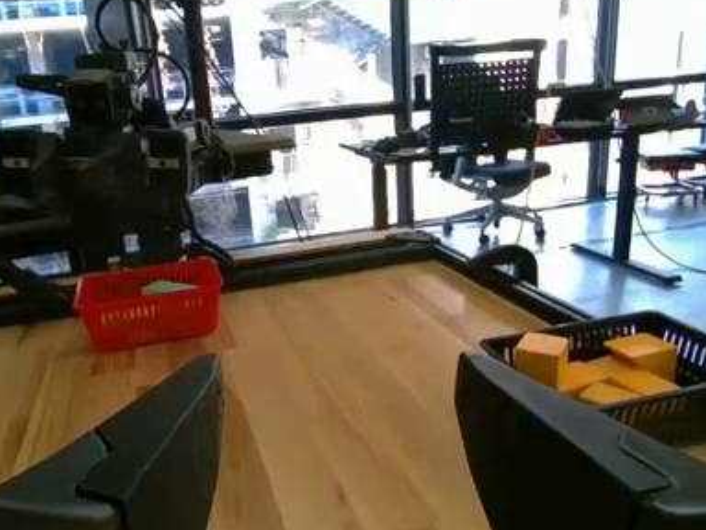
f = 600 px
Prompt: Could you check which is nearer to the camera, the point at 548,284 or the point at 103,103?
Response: the point at 103,103

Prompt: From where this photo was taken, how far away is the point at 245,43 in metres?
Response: 3.35 m

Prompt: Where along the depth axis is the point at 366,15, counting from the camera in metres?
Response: 3.50 m

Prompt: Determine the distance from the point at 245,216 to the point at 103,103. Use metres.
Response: 2.90 m

